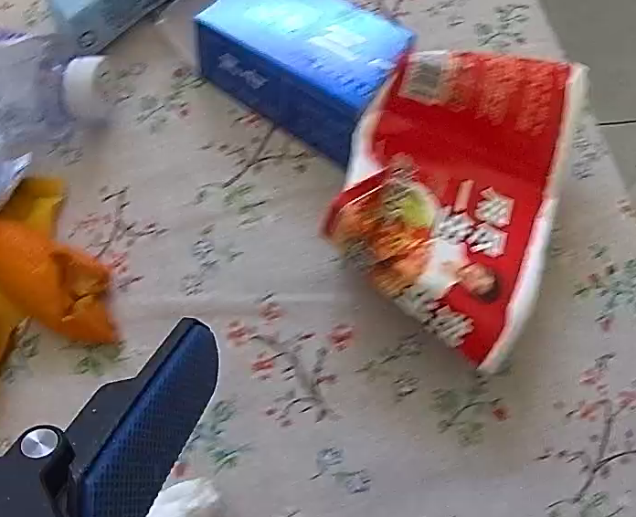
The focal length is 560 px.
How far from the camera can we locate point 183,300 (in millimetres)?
252

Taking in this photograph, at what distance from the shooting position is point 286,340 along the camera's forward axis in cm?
24.4

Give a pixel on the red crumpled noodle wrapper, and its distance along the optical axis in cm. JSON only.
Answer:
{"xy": [468, 204], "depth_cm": 23.1}

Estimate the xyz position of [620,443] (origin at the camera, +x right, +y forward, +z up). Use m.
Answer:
(0.127, 0.214, -0.087)

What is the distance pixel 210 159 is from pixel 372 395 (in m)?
0.14

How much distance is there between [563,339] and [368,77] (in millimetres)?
149

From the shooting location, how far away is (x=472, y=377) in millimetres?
234

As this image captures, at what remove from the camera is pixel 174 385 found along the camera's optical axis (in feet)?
0.33

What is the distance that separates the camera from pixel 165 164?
10.99 inches

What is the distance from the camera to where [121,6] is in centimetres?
28.9

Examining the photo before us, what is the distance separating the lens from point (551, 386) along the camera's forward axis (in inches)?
9.00

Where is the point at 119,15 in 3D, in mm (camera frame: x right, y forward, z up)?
(-121, 291, 132)

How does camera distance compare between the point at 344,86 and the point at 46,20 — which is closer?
the point at 344,86

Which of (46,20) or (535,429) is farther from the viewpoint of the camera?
(46,20)

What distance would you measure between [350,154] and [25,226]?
0.536ft

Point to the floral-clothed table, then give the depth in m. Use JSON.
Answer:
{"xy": [358, 487], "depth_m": 0.219}

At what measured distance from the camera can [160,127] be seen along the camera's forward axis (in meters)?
0.29

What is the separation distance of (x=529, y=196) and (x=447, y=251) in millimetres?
52

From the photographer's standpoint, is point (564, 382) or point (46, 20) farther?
point (46, 20)
